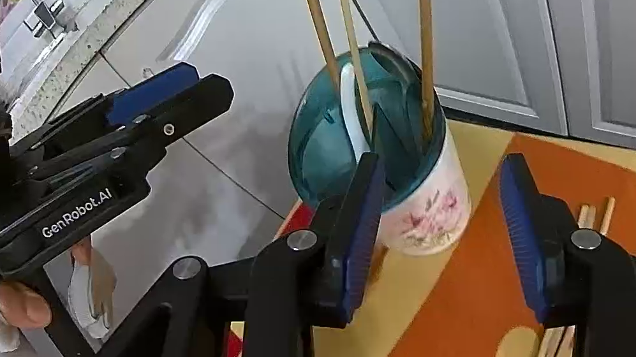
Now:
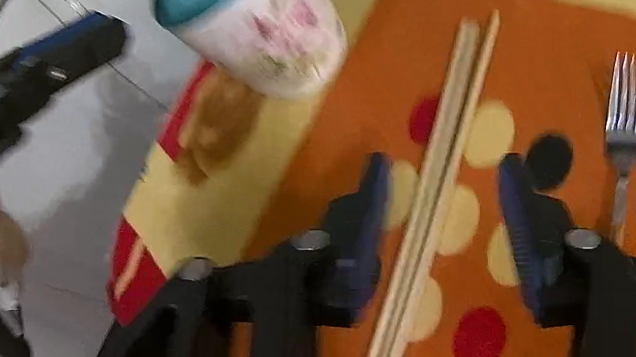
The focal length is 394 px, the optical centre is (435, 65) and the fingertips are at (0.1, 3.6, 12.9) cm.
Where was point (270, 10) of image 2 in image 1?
[425, 209]
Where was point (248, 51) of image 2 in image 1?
[396, 234]
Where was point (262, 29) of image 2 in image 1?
[415, 222]
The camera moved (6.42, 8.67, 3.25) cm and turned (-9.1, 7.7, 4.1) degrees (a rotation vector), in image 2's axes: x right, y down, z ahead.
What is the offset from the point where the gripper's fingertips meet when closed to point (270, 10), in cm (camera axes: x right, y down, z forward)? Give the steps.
Same point in image 1: (425, 209)
Lens distortion: too large to triangulate
Depth by eye ≈ 22.2 cm
Right of the camera ≈ -10.0 cm
Down from the camera ≈ -3.3 cm
From the fingertips = (right, down, depth) − fingertips = (-10.0, -3.3, 22.2) − (0.1, 3.6, 12.9) = (-10.1, -6.9, 9.3) cm
Between the fingers? no
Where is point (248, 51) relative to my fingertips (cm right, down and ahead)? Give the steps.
Same point in image 1: (396, 234)
Lens distortion: too large to triangulate
Depth by eye ≈ 23.1 cm
Right of the camera ≈ -12.0 cm
Down from the camera ≈ -0.9 cm
From the fingertips = (right, down, depth) − fingertips = (-12.0, -0.9, 23.1) − (0.1, 3.6, 12.9) = (-12.1, -4.5, 10.2) cm
Between the fingers? no
